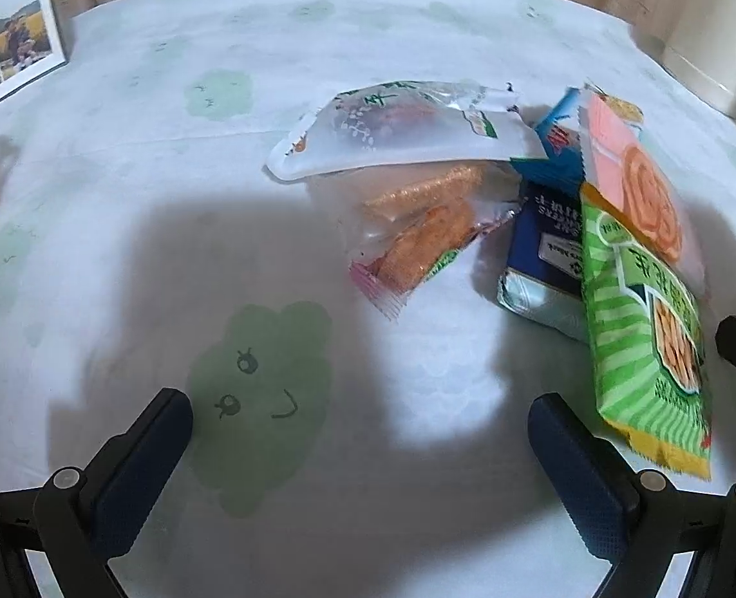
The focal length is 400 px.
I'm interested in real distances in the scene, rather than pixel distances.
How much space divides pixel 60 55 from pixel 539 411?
0.493 metres

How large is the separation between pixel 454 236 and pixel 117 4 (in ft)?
1.616

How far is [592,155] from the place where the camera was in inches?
3.98

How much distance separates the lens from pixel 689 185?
7.19 inches

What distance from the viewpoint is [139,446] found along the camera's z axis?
0.076 metres

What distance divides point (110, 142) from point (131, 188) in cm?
5.8

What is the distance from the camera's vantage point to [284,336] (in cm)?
12.3

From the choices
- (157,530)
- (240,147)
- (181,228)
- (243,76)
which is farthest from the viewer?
(243,76)

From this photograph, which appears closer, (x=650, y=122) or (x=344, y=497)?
(x=344, y=497)

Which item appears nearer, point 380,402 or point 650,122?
point 380,402

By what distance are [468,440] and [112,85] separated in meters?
0.328

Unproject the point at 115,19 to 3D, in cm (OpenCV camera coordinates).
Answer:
(-29.3, -32.0, 30.1)

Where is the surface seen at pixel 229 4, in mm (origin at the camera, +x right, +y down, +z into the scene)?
(-143, -303, 307)

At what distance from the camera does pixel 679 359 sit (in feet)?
0.302

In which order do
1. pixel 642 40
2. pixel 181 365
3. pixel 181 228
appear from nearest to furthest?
pixel 181 365, pixel 181 228, pixel 642 40

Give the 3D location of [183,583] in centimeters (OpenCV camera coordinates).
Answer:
(-5.1, 8.2, 8.1)

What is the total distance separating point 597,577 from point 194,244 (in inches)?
7.24

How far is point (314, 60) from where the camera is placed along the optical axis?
0.229m

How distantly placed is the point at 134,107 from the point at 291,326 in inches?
7.88

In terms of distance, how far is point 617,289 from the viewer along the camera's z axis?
9.4cm

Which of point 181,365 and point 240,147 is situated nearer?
point 181,365

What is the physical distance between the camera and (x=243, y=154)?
6.79 inches

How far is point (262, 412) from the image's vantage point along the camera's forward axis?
0.110 m
